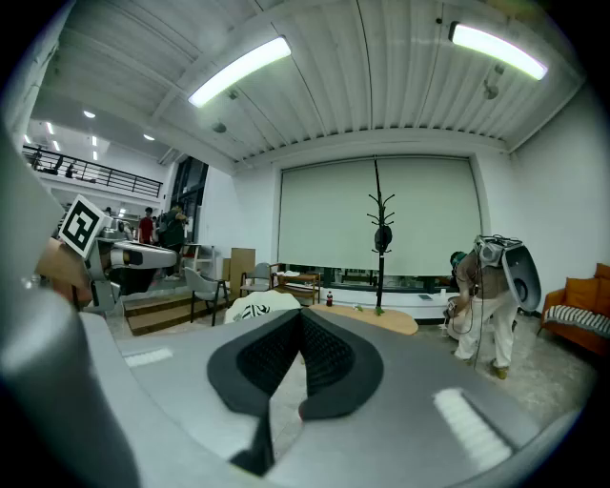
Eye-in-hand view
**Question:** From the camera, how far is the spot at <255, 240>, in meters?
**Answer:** About 2.56 meters.

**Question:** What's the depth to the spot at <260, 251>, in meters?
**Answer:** About 2.50 meters.

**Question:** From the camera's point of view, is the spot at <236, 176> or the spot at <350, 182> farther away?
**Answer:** The spot at <236, 176>.

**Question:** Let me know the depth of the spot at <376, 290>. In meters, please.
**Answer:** About 2.03 meters.

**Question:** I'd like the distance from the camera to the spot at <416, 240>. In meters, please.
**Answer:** About 1.75 meters.

